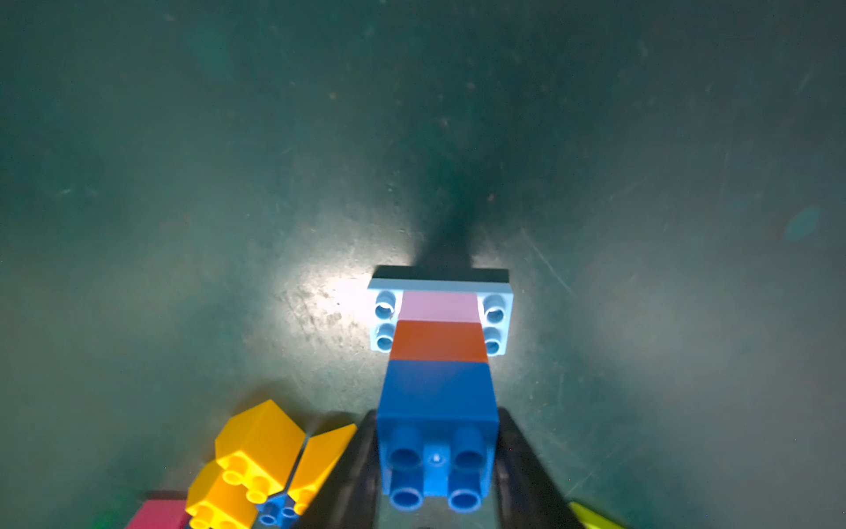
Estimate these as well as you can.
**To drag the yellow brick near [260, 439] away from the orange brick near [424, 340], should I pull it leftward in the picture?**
yes

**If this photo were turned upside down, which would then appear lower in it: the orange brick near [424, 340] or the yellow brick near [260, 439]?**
the orange brick

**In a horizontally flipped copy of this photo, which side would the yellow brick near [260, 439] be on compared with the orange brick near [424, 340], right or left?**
right

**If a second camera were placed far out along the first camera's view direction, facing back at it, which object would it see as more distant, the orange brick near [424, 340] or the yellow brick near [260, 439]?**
the orange brick

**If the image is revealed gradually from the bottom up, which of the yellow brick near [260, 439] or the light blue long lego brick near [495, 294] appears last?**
the light blue long lego brick

